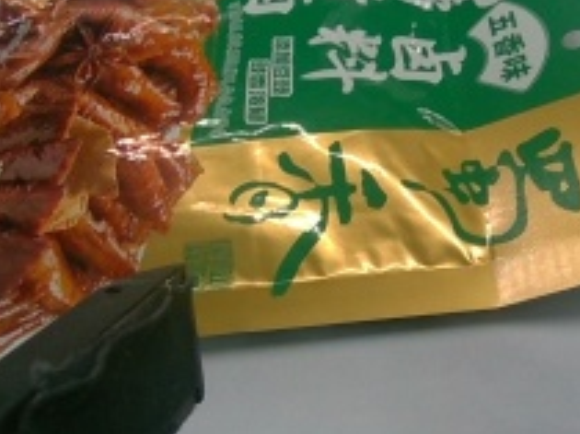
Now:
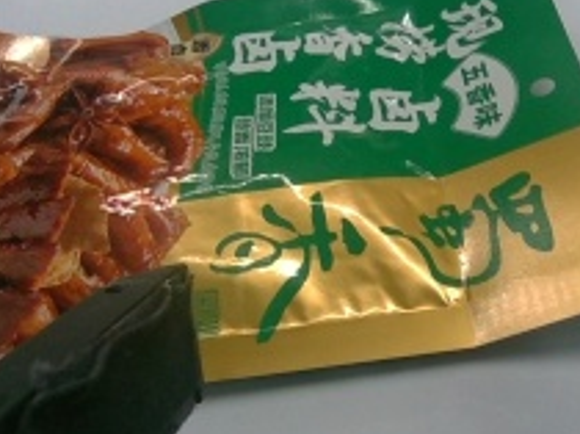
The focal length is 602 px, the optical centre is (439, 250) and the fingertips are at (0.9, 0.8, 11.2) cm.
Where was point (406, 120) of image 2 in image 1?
[430, 70]
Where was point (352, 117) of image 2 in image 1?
[373, 65]
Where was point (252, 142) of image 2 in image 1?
[268, 87]
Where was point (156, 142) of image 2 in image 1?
[166, 84]
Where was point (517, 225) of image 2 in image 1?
[546, 183]
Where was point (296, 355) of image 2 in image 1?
[313, 310]
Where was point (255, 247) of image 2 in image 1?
[270, 197]
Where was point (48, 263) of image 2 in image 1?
[54, 207]
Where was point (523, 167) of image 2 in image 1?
[552, 123]
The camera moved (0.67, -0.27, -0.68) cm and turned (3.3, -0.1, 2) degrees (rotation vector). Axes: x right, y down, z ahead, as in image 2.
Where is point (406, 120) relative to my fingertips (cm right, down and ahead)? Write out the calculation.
Match in image 1: (430, 70)
Lens distortion: small
With the camera's turn undone = (430, 70) rotated by (-3.3, 0.1, -2) degrees = (426, 108)
Parallax in x = 426 - 406 = 20 px
Pixels from centre = 426 - 439 = -13 px
Depth = (focal length * move right - pixels from centre * move ahead) / parallax = (602 * 0.67 - (-13) * (-0.68)) / 20 = (403.34 - 8.84) / 20 = 394.5 / 20 = 19.7 cm
Right of the camera = (x - centre x) * depth / focal length = (406 - 439) * 19.7 / 602 = -1.1 cm
Down from the camera = (y - centre y) * depth / focal length = (120 - 250) * 19.7 / 602 = -4.3 cm
Offset = (right, down, depth) - fingertips = (-1.1, -4.3, 19.7) - (0.9, 0.8, 11.2) = (-2.0, -5.1, 8.5) cm
Between the fingers? no
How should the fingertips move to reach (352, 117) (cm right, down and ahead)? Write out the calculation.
Match in image 1: (373, 65)
Lens distortion: small
With the camera's turn undone = (373, 65) rotated by (-3.3, 0.1, -2) degrees = (369, 105)
Parallax in x = 369 - 352 = 17 px
Pixels from centre = 369 - 439 = -70 px
Depth = (focal length * move right - pixels from centre * move ahead) / parallax = (602 * 0.67 - (-70) * (-0.68)) / 17 = (403.34 - 47.6) / 17 = 355.74 / 17 = 20.9 cm
Right of the camera = (x - centre x) * depth / focal length = (352 - 439) * 20.9 / 602 = -3.0 cm
Down from the camera = (y - centre y) * depth / focal length = (117 - 250) * 20.9 / 602 = -4.6 cm
Offset = (right, down, depth) - fingertips = (-3.0, -4.6, 20.9) - (0.9, 0.8, 11.2) = (-3.9, -5.4, 9.7) cm
Between the fingers? no
